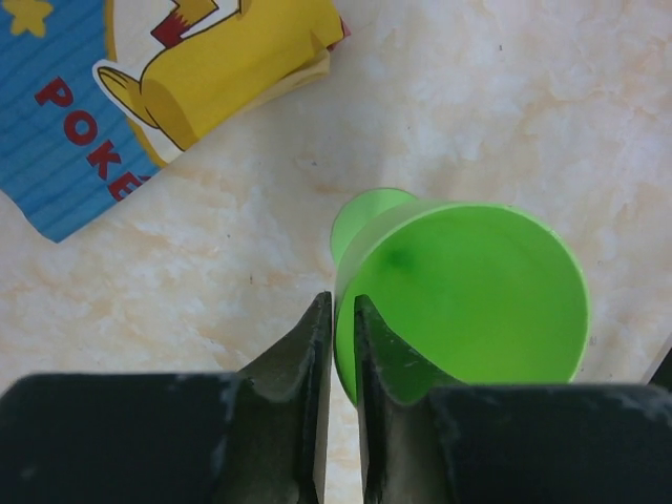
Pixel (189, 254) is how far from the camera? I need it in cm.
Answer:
28.4 centimetres
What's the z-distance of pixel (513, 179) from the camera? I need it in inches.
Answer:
11.2 inches
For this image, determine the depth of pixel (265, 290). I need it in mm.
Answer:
292 millimetres
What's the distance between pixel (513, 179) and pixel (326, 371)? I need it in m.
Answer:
0.224 metres
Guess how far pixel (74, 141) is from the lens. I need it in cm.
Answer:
25.0 centimetres
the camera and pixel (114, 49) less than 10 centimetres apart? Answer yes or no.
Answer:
no
